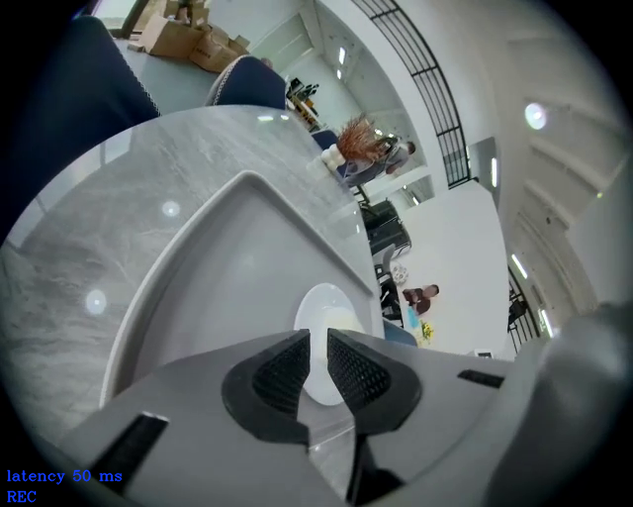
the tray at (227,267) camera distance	11.7 centimeters
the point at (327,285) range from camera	21.9 centimeters
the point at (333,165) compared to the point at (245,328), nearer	the point at (245,328)
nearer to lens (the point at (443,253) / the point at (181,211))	the point at (181,211)
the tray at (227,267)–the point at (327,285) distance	14.2 centimeters
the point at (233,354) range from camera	6.2 centimeters
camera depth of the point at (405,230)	276.4 centimeters
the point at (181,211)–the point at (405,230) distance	328.8 centimeters
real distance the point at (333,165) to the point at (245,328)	66.3 centimeters
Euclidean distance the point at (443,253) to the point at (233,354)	344.2 centimeters
